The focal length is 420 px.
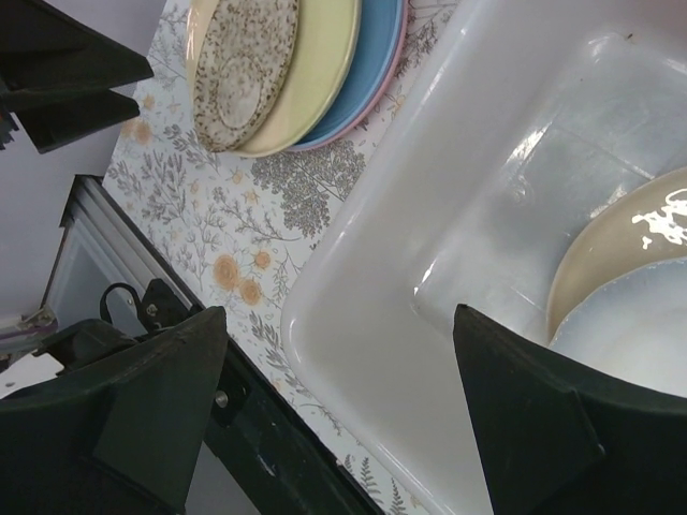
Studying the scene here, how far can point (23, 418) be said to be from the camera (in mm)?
56

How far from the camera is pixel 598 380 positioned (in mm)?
83

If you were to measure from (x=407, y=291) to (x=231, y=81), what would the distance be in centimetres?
24.6

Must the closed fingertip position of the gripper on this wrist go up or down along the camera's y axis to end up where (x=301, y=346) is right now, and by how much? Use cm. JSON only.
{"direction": "down", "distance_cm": 3.3}

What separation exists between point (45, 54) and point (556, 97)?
310 millimetres

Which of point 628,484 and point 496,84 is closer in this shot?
point 628,484

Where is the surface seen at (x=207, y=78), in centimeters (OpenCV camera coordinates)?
(-12.9, -17.3, 39.6)

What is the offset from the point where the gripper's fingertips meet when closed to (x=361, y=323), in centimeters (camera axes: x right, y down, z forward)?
(1.4, 2.4, 14.9)

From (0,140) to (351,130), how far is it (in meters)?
0.25

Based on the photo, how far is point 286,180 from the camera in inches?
16.39

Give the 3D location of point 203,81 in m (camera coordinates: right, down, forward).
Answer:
(-0.133, -0.172, 0.396)

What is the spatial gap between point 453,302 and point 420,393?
85 millimetres

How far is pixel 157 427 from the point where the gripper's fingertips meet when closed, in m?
0.07

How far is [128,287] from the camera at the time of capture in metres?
0.56

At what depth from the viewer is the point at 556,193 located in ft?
0.96

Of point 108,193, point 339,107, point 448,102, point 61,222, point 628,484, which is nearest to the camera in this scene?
point 628,484

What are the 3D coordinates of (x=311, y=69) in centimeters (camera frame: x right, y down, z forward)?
(-2.5, -15.2, 33.1)

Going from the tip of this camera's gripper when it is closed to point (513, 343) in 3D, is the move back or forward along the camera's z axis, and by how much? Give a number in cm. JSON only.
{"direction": "back", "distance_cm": 4.4}

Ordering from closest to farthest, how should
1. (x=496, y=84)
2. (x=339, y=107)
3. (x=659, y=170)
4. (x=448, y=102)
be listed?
(x=448, y=102) → (x=496, y=84) → (x=659, y=170) → (x=339, y=107)

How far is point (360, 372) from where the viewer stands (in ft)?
0.90

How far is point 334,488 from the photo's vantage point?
41.7 cm

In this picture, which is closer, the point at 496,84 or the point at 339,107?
the point at 496,84

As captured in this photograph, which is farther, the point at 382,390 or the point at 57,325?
the point at 57,325

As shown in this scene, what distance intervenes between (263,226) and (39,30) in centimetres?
24.7

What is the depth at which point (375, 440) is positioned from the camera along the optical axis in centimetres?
24.0

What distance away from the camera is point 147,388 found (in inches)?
3.54

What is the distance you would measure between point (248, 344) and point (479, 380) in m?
0.37
